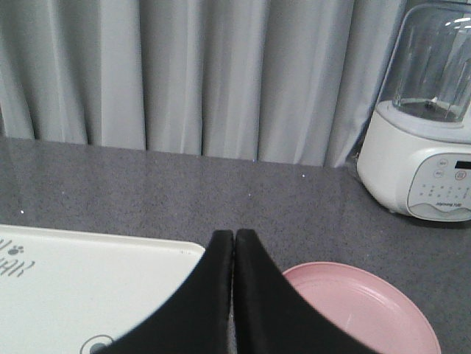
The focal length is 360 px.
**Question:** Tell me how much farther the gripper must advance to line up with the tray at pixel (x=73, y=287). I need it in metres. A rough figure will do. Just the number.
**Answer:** 0.28

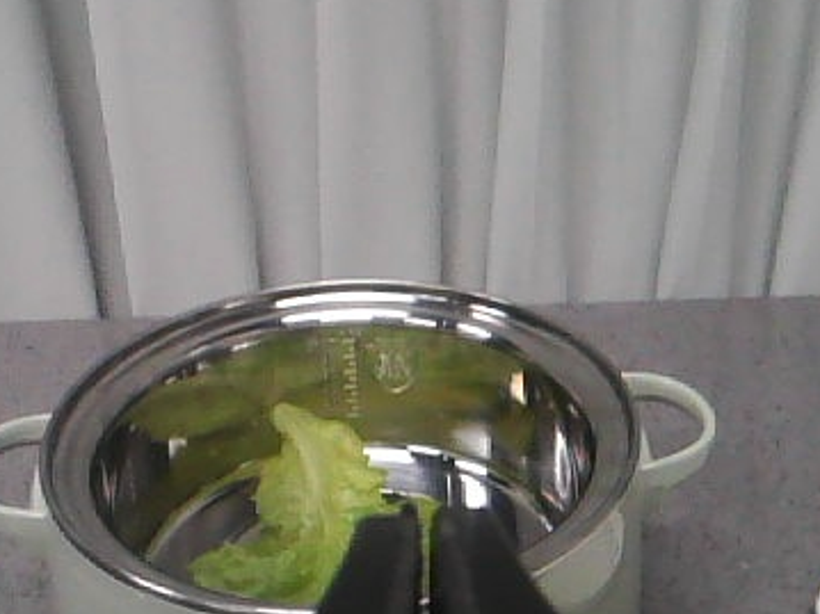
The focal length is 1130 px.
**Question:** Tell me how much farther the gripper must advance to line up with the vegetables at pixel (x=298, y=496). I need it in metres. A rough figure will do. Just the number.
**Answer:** 0.34

